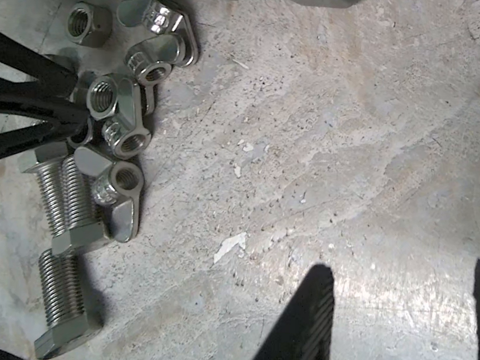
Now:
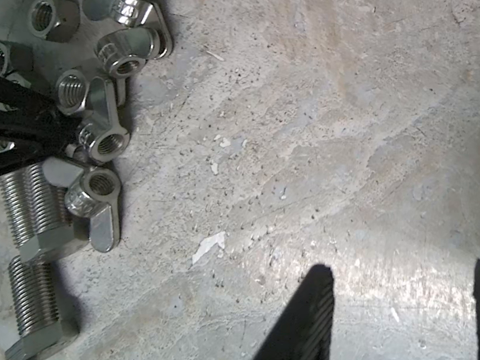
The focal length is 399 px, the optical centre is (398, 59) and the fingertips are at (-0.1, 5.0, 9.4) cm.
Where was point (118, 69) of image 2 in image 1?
[146, 76]
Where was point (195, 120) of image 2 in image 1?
[219, 125]
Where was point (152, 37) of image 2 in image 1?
[178, 43]
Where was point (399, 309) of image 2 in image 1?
[412, 312]
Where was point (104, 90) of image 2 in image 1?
[130, 93]
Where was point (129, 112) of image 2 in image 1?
[157, 116]
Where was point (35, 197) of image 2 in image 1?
[69, 193]
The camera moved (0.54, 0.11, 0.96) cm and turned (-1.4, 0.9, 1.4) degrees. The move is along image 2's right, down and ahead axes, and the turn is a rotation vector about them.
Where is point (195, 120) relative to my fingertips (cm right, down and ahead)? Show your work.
Match in image 1: (219, 125)
Lens distortion: small
With the camera's turn undone = (219, 125) rotated by (1.4, -0.9, -1.4) degrees = (214, 120)
Shift in x = 214 − 195 = 19 px
Pixels from centre = 214 − 398 = -184 px
Depth = (focal length × move right − pixels from centre × move ahead) ÷ shift = (399 × 0.54 − (-184) × 0.96) ÷ 19 = (215.46 − (-176.64)) ÷ 19 = 392.1 ÷ 19 = 20.6 cm
Right of the camera ≈ -10.6 cm
Down from the camera ≈ 3.0 cm
Offset = (right, down, depth) − fingertips = (-10.6, 3.0, 20.6) − (-0.1, 5.0, 9.4) = (-10.5, -2.0, 11.2) cm
Between the fingers? no
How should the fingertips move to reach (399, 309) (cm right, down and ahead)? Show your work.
Match in image 1: (412, 312)
Lens distortion: small, but non-square pixels can throw off triangulation
Estimated depth ≈ 16.7 cm
Right of the camera ≈ 0.0 cm
Down from the camera ≈ 9.8 cm
Offset = (right, down, depth) − fingertips = (0.0, 9.8, 16.7) − (-0.1, 5.0, 9.4) = (0.1, 4.8, 7.3) cm
Between the fingers? no
